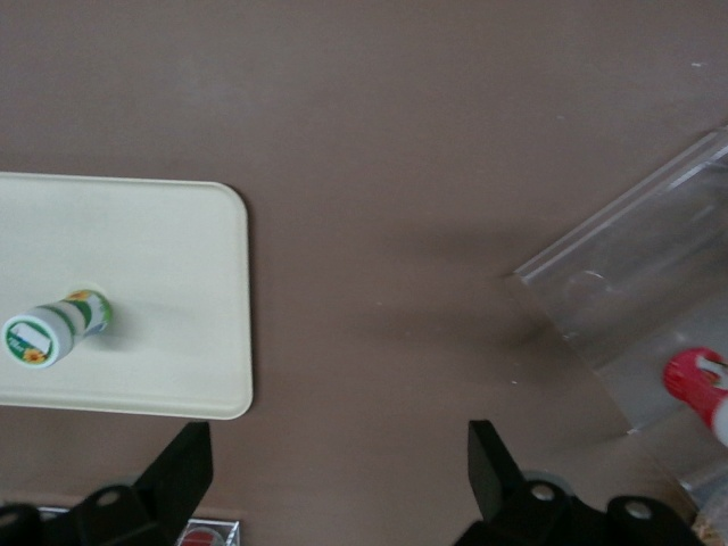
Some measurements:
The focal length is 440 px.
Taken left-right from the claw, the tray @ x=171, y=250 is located 199 mm left.
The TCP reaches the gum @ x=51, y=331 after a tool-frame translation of 281 mm left, 30 mm down and 238 mm forward.
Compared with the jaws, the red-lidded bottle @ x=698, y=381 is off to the right.
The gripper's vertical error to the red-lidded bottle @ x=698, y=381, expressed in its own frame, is 75 mm down.
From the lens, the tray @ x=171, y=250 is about 456 mm away.
